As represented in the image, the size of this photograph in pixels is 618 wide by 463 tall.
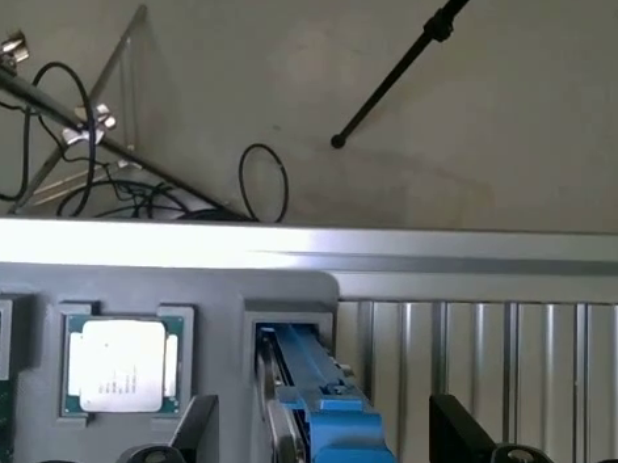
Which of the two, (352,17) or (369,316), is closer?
(369,316)

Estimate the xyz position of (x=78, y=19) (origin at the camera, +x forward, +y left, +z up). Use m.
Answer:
(1.059, 0.493, 0.454)

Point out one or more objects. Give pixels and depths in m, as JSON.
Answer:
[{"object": "chip", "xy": [122, 365], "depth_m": 0.237}, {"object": "disk", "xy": [327, 436], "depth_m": 0.108}]

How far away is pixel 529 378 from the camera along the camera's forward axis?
0.286 m

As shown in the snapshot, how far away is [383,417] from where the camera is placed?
0.900 ft

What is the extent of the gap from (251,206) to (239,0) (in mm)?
455

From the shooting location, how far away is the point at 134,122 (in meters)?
1.071

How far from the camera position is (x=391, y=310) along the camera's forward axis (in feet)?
0.903

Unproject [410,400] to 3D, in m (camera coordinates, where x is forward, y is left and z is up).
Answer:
(0.276, -0.053, -0.089)

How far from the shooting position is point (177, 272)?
0.832 feet

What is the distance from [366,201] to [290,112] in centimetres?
25.7

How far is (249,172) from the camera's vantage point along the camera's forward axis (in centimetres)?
110.5

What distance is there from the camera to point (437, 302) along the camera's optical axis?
0.917 ft

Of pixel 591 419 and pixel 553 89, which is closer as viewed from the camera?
pixel 591 419

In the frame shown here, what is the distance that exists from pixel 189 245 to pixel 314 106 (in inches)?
36.09

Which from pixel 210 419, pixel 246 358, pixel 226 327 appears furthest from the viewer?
pixel 226 327

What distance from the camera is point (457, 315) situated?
11.05 inches

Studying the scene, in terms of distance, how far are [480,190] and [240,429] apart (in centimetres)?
103.3
